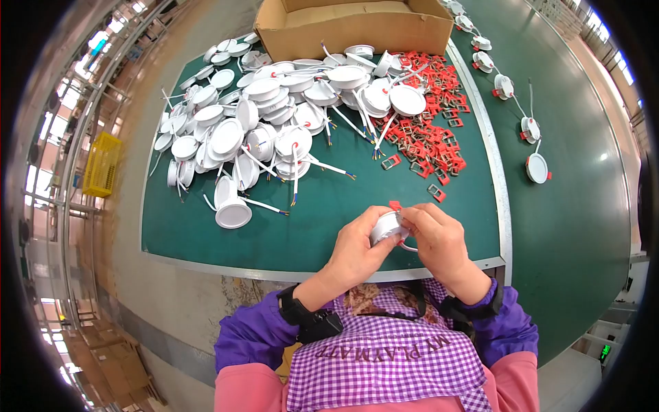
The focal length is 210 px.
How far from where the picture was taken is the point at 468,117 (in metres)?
0.379

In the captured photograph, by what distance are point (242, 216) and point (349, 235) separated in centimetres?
23.0

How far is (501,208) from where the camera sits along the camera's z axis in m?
0.336

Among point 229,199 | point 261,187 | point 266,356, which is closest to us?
point 266,356

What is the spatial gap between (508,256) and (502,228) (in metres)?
0.065

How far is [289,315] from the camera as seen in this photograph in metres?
0.249

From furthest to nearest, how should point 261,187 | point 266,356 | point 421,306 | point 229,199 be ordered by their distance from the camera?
1. point 261,187
2. point 229,199
3. point 421,306
4. point 266,356

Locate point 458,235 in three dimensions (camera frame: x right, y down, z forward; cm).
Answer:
(14.2, 3.7, 20.9)

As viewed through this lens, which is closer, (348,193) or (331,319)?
(331,319)

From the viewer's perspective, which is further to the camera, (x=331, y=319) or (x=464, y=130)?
(x=464, y=130)

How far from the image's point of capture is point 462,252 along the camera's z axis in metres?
0.217

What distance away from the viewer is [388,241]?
27.4 centimetres

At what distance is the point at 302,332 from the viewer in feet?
0.863

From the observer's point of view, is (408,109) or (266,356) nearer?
(266,356)

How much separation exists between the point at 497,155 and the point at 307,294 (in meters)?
0.470

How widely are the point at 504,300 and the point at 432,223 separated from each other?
0.603ft

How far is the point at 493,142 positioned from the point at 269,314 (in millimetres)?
544

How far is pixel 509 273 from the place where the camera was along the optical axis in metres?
0.316

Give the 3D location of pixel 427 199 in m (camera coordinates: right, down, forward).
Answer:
(0.172, -0.007, 0.362)

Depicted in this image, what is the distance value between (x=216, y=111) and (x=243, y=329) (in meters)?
0.434

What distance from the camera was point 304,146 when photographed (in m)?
0.365

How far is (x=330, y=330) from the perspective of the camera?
26.1 centimetres

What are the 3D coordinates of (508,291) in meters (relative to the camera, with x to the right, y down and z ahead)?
(0.264, 0.134, 0.216)
